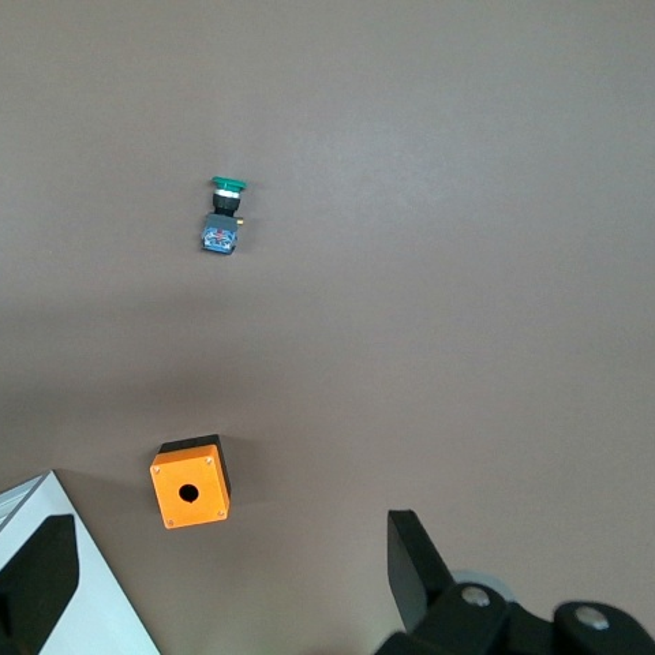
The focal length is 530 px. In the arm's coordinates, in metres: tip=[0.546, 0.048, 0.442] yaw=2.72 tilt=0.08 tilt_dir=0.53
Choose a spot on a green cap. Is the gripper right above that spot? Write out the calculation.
Green cap: pixel (224, 183)
Going straight down, the gripper lands at: (272, 311)
Error right in the image ≈ -0.048 m
Error up in the image ≈ 0.141 m
Image right, in the arm's axes = (cos(yaw), sin(yaw)) = (cos(2.72), sin(2.72)) = (-0.912, 0.409)
Image up, in the arm's axes = (-sin(yaw), cos(yaw)) = (-0.409, -0.912)
Move = error right × image right + error up × image up = -0.048 × (-0.912, 0.409) + 0.141 × (-0.409, -0.912) = (-0.014, -0.148) m
Target = tip + move = (0.546, 0.048) + (-0.014, -0.148) = (0.532, -0.100) m
Length of the move = √((-0.014)² + (-0.148)²) = 0.149 m
Lined up (within 0.02 m)? 0.149 ≥ 0.02, so no
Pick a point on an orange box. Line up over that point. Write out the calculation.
Orange box: pixel (190, 476)
Going straight down, the gripper lands at: (272, 311)
Error right in the image ≈ -0.091 m
Error up in the image ≈ -0.174 m
Image right, in the arm's axes = (cos(yaw), sin(yaw)) = (cos(2.72), sin(2.72)) = (-0.912, 0.409)
Image up, in the arm's axes = (-sin(yaw), cos(yaw)) = (-0.409, -0.912)
Move = error right × image right + error up × image up = -0.091 × (-0.912, 0.409) + (-0.174) × (-0.409, -0.912) = (0.154, 0.121) m
Target = tip + move = (0.546, 0.048) + (0.154, 0.121) = (0.700, 0.169) m
Length of the move = √(0.154² + 0.121²) = 0.196 m
Lined up to begin with (within 0.02 m)? 0.196 ≥ 0.02, so no
